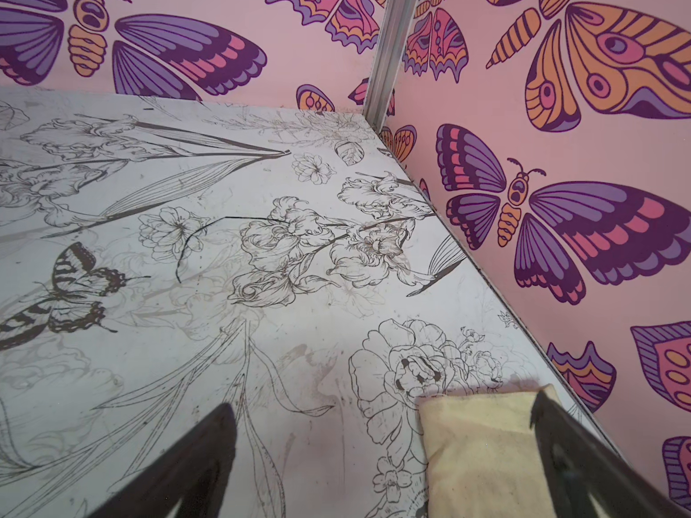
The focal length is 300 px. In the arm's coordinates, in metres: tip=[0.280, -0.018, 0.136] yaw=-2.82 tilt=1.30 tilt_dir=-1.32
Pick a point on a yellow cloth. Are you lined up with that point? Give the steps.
Yellow cloth: pixel (478, 445)
Where the gripper would land if lowered vertically: (332, 506)
Offset right in the picture ≈ 0.099 m
Offset up in the picture ≈ 0.035 m
Picture right, in the arm's axes = (cos(yaw), sin(yaw)) = (cos(-2.82), sin(-2.82)) = (-0.949, -0.316)
Picture up, in the arm's axes = (-sin(yaw), cos(yaw)) = (0.316, -0.949)
Move = offset right × picture right + offset up × picture up = 0.099 × (-0.949, -0.316) + 0.035 × (0.316, -0.949) = (-0.083, -0.064) m
Goal = tip + move = (0.280, -0.018) + (-0.083, -0.064) = (0.197, -0.082) m
Distance to move = √((-0.083)² + (-0.064)²) = 0.105 m
Lined up (within 0.02 m)? 0.105 ≥ 0.02, so no
